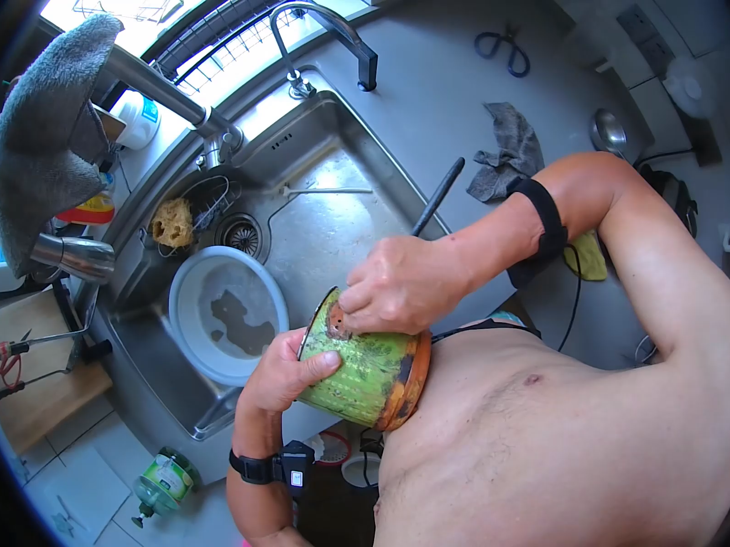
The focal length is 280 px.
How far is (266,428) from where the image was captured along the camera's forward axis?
10.80 inches

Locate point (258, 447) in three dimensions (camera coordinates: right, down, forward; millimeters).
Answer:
(-126, 201, 261)

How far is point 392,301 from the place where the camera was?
0.226 m

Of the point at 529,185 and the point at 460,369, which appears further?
the point at 460,369

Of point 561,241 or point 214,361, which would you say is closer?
point 561,241

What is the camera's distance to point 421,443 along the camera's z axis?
242 millimetres

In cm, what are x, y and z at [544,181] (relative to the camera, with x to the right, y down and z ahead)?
(17.4, -9.0, 22.2)

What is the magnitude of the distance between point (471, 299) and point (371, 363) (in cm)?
22.8

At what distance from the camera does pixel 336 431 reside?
141.4 cm

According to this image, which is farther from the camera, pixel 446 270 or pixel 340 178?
pixel 340 178

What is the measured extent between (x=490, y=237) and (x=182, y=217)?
1.769 feet

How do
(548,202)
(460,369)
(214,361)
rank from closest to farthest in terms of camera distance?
(548,202) < (460,369) < (214,361)

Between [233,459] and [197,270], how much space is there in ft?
1.631

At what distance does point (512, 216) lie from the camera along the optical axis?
235mm

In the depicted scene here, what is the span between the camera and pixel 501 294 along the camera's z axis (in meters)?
0.440

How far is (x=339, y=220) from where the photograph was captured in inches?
25.85

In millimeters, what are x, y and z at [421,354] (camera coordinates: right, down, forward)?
(62, 90, 298)

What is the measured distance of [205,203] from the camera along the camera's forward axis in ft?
1.883

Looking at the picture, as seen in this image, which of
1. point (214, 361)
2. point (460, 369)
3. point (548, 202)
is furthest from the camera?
point (214, 361)

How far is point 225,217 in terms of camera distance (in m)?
0.645

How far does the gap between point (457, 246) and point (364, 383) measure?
0.565ft

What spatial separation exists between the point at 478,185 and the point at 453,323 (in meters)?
0.234

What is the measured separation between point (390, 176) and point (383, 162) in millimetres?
38
